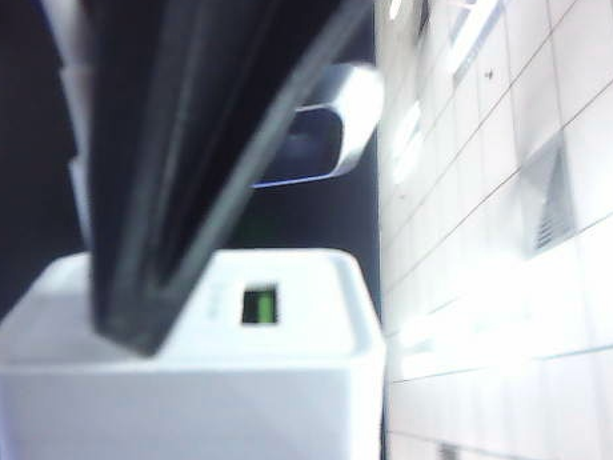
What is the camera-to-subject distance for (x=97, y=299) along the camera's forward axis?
0.071m

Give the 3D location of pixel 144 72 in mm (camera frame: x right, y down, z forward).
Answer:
(-18, -18, 68)

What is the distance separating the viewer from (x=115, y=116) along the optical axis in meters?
0.068

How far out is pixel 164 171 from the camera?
0.231 feet

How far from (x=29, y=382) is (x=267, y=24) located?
0.172 feet

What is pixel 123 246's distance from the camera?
6.9 cm

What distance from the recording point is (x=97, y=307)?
0.234ft

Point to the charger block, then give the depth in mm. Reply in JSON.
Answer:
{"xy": [185, 439], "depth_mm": 73}

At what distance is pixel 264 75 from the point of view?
0.251ft

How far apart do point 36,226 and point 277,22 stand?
44.2 centimetres

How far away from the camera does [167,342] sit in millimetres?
73

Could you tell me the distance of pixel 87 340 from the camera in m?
0.073

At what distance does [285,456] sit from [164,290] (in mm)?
25

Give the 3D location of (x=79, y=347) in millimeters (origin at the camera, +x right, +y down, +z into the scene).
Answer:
(-27, 14, 71)

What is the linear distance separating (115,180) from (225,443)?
34 mm
